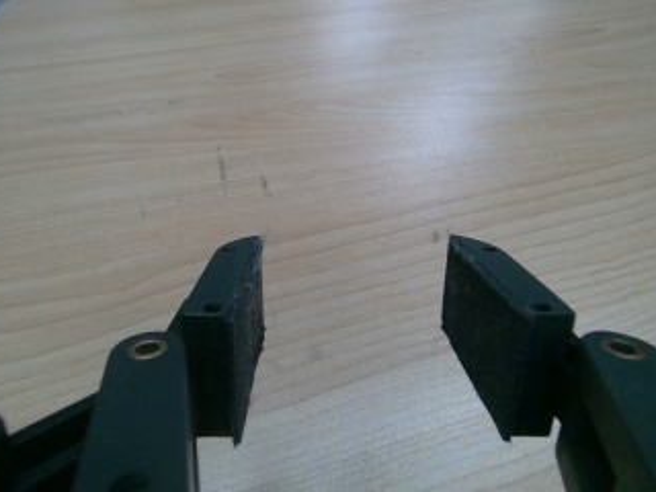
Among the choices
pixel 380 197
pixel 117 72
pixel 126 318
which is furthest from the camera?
pixel 117 72

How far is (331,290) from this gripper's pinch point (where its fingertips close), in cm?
8.3

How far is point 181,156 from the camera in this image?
24.8cm

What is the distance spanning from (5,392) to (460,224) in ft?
0.680

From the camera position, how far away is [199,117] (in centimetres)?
27.4

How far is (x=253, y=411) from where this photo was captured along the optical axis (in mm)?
159

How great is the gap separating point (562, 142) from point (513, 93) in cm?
5.6

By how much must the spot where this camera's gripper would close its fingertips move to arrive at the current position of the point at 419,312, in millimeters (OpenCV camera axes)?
(34, 21, 77)

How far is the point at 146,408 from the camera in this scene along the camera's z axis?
56 millimetres

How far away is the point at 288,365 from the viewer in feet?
0.562

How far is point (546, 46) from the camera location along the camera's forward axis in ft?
1.171

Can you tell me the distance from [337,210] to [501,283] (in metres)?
0.150

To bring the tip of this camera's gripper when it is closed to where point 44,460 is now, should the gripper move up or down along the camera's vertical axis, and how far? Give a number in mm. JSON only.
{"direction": "down", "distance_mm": 23}

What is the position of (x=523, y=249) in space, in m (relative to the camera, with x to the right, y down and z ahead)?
(0.094, 0.001, 0.218)

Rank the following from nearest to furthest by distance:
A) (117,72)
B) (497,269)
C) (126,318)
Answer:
(497,269)
(126,318)
(117,72)

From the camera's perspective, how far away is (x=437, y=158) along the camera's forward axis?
0.260 m

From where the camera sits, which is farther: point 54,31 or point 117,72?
point 54,31

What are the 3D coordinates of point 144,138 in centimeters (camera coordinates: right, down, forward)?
(-10.9, -6.4, 25.8)

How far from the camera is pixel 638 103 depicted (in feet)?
1.012

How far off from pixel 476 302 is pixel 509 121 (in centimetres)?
23.4

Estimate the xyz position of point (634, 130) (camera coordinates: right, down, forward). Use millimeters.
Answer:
(193, -73, 288)

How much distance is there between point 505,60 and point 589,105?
71 mm

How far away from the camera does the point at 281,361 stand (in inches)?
6.79

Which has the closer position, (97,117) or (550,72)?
(97,117)

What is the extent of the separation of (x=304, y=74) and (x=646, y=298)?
24.1 centimetres

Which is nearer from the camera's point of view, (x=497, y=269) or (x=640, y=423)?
(x=640, y=423)

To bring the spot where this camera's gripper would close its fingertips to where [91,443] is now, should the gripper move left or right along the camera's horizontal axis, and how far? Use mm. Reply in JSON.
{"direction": "left", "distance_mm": 32}
